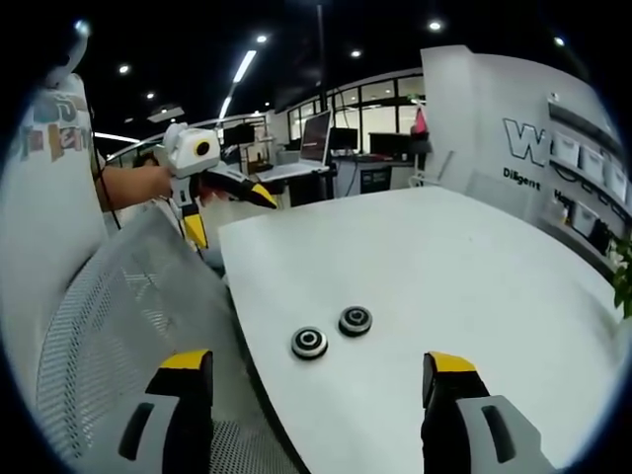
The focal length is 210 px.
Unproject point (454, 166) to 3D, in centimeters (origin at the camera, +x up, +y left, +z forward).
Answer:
(76.3, -122.9, 148.2)

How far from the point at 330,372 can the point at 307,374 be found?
0.03m

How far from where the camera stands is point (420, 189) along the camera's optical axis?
0.93 m

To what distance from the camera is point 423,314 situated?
0.890ft

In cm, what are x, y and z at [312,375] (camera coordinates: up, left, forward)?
(-14.0, 0.7, 20.5)

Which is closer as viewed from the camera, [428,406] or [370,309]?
[428,406]

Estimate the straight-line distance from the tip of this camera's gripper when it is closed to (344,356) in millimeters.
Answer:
122

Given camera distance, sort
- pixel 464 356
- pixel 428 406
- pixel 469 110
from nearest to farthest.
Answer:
pixel 428 406 → pixel 464 356 → pixel 469 110

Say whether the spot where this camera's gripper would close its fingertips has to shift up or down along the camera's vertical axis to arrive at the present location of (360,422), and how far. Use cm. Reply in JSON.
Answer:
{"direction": "down", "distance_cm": 10.8}

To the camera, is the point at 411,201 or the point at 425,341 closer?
the point at 425,341

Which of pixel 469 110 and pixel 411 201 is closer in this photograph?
pixel 411 201

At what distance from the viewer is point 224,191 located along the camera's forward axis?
0.954ft

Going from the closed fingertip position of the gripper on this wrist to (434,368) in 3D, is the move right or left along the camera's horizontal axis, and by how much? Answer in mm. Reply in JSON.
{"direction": "right", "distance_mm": 56}

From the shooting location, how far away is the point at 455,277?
335 millimetres

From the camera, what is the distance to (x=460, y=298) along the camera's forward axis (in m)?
0.29

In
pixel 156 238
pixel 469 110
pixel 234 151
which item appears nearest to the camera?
pixel 156 238

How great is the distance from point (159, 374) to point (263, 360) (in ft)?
0.57

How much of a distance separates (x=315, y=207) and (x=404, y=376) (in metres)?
0.57

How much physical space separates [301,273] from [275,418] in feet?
0.82

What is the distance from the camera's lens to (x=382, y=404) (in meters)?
0.17

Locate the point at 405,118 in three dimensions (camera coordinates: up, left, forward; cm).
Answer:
(198.5, -129.7, 246.5)

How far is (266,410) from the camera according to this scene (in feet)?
0.60

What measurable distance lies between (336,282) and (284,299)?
90 mm

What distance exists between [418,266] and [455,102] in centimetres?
187.7

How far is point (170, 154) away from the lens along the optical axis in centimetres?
22.1

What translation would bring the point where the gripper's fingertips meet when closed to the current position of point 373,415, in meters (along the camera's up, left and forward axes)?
(-0.105, -0.052, 0.033)

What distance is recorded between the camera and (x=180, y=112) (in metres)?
2.56
